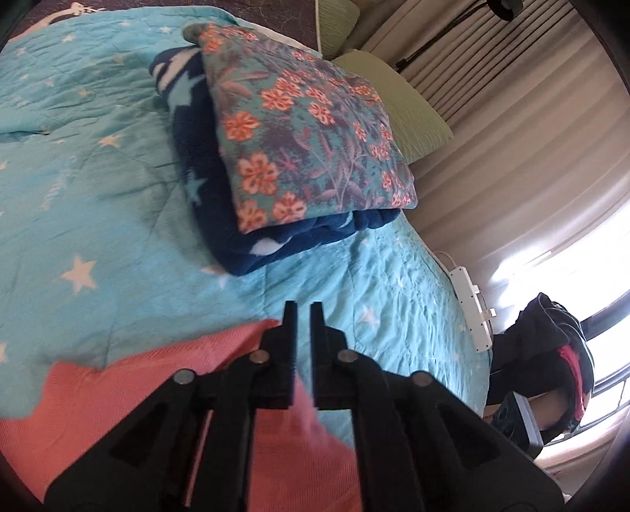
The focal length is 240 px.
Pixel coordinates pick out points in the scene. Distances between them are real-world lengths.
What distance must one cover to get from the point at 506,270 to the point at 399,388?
111.8 centimetres

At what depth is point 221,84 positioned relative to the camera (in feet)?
0.395

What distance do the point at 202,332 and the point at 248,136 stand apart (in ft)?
0.409

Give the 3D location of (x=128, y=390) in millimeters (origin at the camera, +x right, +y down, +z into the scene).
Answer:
(-99, 80, 91)

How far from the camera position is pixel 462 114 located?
726mm

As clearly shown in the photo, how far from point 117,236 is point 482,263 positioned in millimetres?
1186

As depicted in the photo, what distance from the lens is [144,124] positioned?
182 millimetres

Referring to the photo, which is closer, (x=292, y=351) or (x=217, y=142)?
(x=292, y=351)

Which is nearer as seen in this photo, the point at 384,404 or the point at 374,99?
the point at 384,404

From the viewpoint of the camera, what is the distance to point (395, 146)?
233 mm

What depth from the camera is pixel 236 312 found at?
163 mm

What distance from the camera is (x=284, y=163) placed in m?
0.127

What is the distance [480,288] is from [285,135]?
1157mm

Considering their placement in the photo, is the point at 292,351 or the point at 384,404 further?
the point at 292,351

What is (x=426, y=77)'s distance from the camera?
74.7cm

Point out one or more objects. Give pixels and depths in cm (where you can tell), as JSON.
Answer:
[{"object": "curtains", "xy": [512, 130]}, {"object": "floral cloth", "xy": [299, 130], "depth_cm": 12.9}, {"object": "navy star blanket", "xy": [275, 244], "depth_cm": 15.3}]

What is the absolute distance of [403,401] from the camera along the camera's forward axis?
0.210 ft

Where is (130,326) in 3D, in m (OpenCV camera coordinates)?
(-0.110, 0.049, 0.118)
